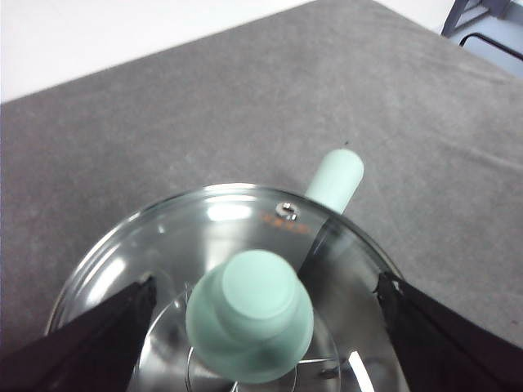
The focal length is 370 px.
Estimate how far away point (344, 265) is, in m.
0.19
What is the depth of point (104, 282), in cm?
16.6
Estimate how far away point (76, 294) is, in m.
0.16
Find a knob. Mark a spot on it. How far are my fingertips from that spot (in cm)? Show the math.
Where the fingertips would meet: pixel (270, 285), depth ≈ 12.3 cm
Knob: pixel (249, 315), depth ≈ 12.3 cm
Ahead = object depth - fingertip depth = 12.3 - 12.3 = 0.0 cm
Right of the fingertips ≈ -0.7 cm
Down from the fingertips ≈ 1.0 cm
Total distance = √(ahead² + right² + down²) = √(0.0² + (-0.7)² + 1.0²) = 1.2 cm
